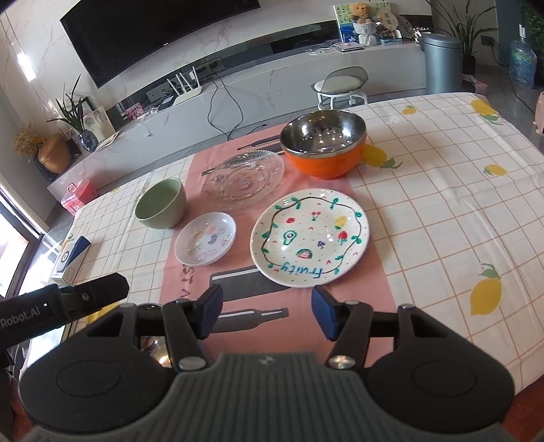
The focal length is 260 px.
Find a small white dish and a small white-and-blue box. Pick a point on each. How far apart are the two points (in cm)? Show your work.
Small white dish: pixel (208, 237), depth ≈ 36.7 cm
Small white-and-blue box: pixel (74, 251), depth ≈ 44.6 cm
Offset across the image ≈ 34.4 cm
Depth offset = 44.6 - 36.7 = 7.9 cm
Total distance = sqrt(offset across the image^2 + depth offset^2) = sqrt(34.4^2 + 7.9^2) = 35.3 cm
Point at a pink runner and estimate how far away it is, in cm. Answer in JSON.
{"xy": [297, 332], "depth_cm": 24.5}
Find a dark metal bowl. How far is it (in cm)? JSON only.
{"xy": [322, 134], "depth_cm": 36.7}
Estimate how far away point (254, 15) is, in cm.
113.6
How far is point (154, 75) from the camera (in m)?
1.380
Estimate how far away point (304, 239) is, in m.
0.308
